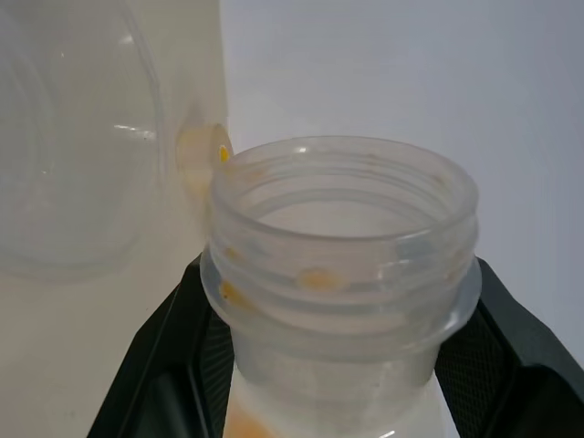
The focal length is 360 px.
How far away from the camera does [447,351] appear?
7.4cm

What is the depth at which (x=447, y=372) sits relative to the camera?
2.93 inches

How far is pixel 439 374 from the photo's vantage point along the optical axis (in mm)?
78

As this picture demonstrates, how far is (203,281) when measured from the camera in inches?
2.78

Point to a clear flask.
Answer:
(339, 247)

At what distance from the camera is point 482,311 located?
0.067 meters

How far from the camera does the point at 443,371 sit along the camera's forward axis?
7.5 centimetres
